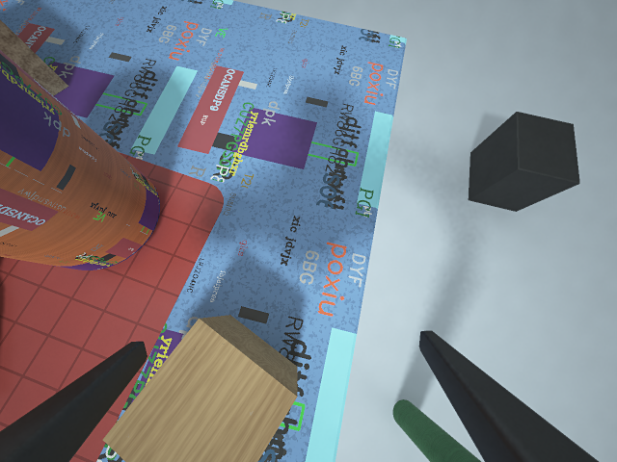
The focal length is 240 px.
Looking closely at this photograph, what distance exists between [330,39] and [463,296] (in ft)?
3.767

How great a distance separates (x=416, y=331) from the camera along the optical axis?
1004mm

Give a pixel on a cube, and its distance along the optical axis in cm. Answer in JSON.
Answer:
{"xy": [209, 399], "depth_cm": 9.4}

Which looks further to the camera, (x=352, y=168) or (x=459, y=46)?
(x=459, y=46)

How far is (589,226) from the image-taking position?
1.181 m

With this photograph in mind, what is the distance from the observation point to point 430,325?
1.013 m

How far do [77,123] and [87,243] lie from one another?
2.21 inches

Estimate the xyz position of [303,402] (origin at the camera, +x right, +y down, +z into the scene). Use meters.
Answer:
(-0.003, 0.098, 0.139)

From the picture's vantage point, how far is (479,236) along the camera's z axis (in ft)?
3.745

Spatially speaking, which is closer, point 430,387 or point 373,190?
point 373,190

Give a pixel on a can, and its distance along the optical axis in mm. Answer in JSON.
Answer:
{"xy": [65, 184], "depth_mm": 99}

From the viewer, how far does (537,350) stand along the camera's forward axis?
1.002m

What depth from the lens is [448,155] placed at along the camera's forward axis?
126.9 cm

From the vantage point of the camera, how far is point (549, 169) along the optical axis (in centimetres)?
92.4

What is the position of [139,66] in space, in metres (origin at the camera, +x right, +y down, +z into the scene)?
(-0.143, -0.139, 0.206)

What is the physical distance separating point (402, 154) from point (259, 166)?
4.083 ft

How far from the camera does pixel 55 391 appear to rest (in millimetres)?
135

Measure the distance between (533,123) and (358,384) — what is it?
1.252 metres

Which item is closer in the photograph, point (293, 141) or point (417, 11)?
point (293, 141)
